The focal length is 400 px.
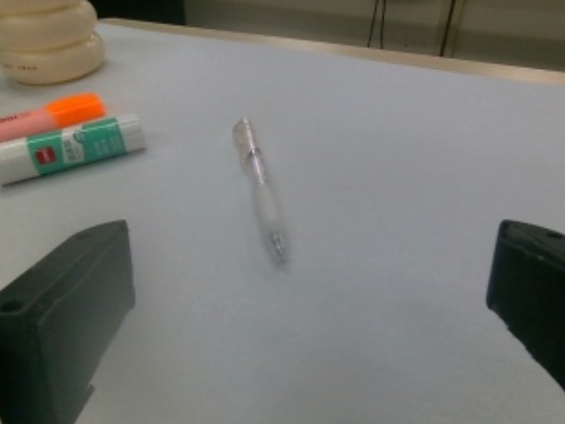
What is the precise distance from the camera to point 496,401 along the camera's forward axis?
141 millimetres

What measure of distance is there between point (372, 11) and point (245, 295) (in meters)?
1.44

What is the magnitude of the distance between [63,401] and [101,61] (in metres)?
0.42

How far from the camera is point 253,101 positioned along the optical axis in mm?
335

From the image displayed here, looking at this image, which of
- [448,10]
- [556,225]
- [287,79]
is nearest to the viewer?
[556,225]

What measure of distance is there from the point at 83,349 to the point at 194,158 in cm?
21.0

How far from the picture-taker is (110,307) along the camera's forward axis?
8.1cm

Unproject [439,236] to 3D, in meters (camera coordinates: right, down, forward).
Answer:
(0.080, 0.013, 0.205)

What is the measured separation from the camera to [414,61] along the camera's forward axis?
463 millimetres

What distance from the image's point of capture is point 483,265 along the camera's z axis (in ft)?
0.62

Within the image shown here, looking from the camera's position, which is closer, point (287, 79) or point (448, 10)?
point (287, 79)

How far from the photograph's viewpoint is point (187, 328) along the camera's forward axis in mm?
166

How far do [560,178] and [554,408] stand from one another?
153 mm

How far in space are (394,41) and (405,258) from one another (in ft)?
4.65

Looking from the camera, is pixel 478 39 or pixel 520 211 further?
pixel 478 39

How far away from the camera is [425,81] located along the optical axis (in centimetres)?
35.9

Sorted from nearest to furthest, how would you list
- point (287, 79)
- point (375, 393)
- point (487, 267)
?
point (375, 393) < point (487, 267) < point (287, 79)

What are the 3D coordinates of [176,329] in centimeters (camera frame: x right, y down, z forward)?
(-4.5, 4.9, 16.6)

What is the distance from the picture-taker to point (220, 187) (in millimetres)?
243

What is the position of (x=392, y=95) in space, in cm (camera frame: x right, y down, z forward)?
(9.3, -9.8, 33.8)

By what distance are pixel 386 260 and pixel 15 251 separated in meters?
0.19

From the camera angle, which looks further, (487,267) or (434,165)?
(434,165)

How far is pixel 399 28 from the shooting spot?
1383 millimetres
